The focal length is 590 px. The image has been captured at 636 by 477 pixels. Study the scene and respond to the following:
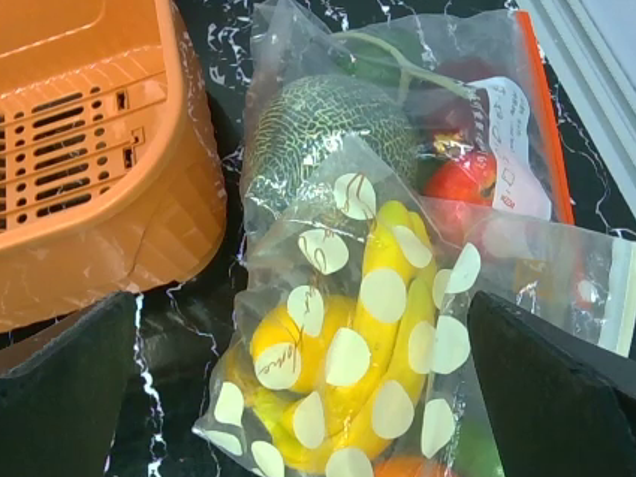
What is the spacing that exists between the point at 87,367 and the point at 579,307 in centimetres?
21.0

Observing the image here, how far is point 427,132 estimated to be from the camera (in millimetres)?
393

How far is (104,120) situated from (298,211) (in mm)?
276

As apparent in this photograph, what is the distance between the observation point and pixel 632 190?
445 mm

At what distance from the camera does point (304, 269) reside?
0.33 meters

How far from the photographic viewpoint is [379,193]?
335mm

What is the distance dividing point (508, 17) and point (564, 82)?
7.3cm

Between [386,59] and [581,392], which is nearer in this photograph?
[581,392]

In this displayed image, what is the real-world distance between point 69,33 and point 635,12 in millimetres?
471

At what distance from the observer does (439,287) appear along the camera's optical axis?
325 mm

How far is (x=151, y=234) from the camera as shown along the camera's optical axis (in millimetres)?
364

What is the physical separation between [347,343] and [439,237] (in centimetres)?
9.9

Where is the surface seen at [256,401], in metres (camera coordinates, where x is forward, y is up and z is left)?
(0.328, -0.091, 0.034)

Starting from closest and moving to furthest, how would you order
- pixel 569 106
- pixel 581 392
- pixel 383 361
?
pixel 581 392
pixel 383 361
pixel 569 106

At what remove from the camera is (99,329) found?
12.4 cm

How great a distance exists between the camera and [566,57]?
1.663ft

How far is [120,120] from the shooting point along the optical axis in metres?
0.52

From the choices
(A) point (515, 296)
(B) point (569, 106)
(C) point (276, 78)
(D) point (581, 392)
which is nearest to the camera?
(D) point (581, 392)

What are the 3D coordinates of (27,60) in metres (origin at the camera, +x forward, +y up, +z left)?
(0.523, 0.162, 0.265)

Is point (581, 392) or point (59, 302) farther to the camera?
point (59, 302)

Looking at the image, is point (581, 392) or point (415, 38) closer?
point (581, 392)

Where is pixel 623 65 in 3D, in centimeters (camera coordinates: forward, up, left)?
(48.6, 14.4, -25.4)

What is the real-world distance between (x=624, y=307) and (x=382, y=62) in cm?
25.0
